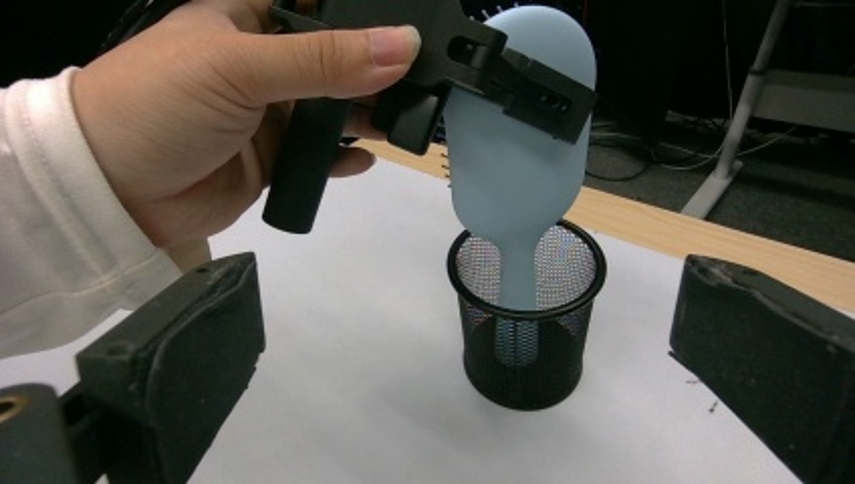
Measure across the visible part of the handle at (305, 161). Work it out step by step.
True size ~ 2.3 cm
Edge pixels: (280, 153), (330, 170)
Size in pixels = sqrt((330 - 280)**2 + (170 - 153)**2) = 53 px
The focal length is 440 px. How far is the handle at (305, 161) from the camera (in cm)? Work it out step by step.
Distance from the camera = focal length * true size / size in pixels = 440 * 2.3 / 53 = 19.1 cm
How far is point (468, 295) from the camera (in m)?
0.241
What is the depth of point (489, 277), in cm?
29.5
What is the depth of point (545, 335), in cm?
23.7
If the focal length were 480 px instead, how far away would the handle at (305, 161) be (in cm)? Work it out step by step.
Distance from the camera = focal length * true size / size in pixels = 480 * 2.3 / 53 = 20.8 cm
